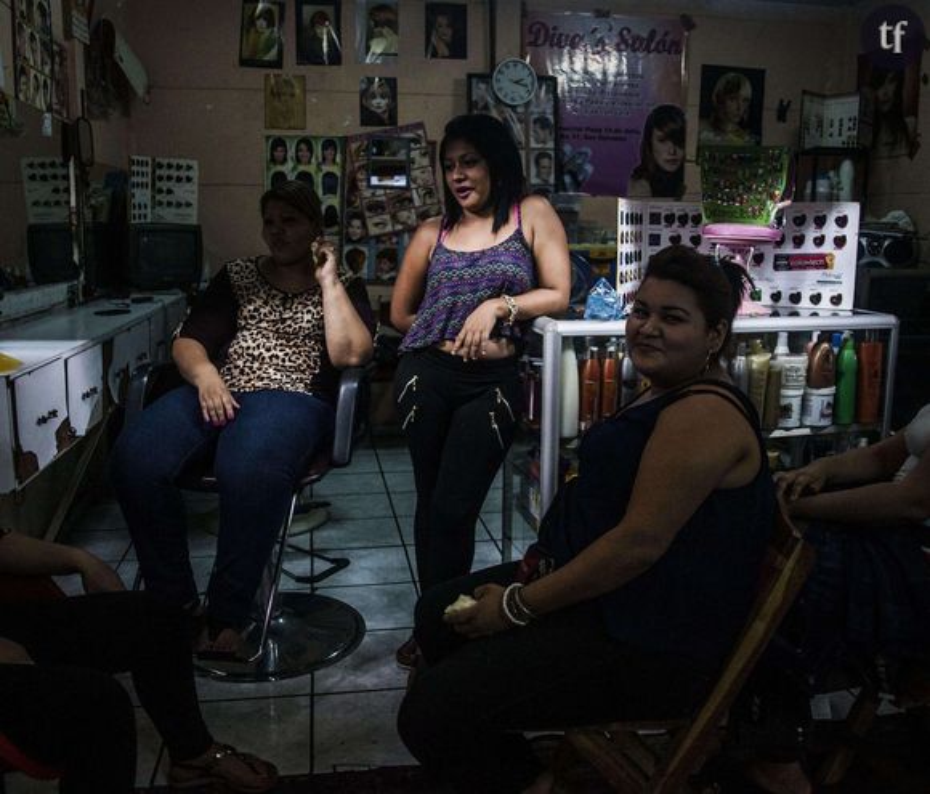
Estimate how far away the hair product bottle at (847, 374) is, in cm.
259.2
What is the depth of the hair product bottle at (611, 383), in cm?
245.9
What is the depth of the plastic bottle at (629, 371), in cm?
251.6
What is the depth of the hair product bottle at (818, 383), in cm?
255.7
